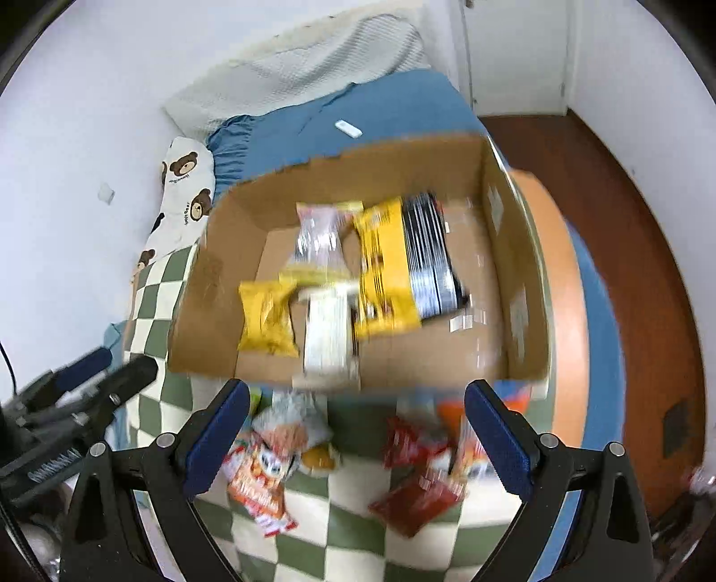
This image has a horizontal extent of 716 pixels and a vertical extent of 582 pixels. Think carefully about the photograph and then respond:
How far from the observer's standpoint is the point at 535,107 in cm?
125.1

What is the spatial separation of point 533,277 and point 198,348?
0.348 metres

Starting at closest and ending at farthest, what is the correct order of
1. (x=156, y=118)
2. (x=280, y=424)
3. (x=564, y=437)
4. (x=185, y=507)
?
(x=185, y=507) < (x=564, y=437) < (x=280, y=424) < (x=156, y=118)

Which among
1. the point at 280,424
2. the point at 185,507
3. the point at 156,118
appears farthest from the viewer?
the point at 156,118

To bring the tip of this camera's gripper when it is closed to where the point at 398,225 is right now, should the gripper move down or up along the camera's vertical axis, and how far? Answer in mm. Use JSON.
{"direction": "up", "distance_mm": 121}

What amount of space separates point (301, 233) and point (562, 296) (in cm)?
30.4

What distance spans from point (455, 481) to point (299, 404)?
194mm

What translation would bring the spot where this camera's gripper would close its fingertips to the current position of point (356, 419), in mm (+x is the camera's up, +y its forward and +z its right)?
(-88, 150, -1)

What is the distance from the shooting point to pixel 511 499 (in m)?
0.211

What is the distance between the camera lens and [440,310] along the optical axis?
259 mm

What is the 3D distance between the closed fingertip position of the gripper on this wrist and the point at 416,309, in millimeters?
152

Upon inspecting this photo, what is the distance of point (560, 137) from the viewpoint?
1.192 m

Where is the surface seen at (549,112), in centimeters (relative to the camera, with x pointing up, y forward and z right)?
(135.9, 126.3, 137.6)

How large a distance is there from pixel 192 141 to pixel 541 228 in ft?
5.177

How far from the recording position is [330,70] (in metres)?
1.026

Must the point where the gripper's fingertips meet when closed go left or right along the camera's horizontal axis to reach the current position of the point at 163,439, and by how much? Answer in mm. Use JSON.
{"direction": "left", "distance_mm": 60}

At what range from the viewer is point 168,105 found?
3.304 ft

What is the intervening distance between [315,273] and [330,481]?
0.243 m

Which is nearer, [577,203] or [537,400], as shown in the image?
[537,400]

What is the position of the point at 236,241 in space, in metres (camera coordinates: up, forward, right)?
(0.086, 0.354, -0.168)

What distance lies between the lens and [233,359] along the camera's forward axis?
0.338 meters

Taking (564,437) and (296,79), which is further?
(296,79)

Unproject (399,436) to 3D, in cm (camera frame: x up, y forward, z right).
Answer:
(-13.2, 25.2, 4.2)

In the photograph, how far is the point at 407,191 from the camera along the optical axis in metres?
0.302

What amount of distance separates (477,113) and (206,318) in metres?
1.923

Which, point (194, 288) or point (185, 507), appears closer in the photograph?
point (185, 507)

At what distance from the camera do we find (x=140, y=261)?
0.933m
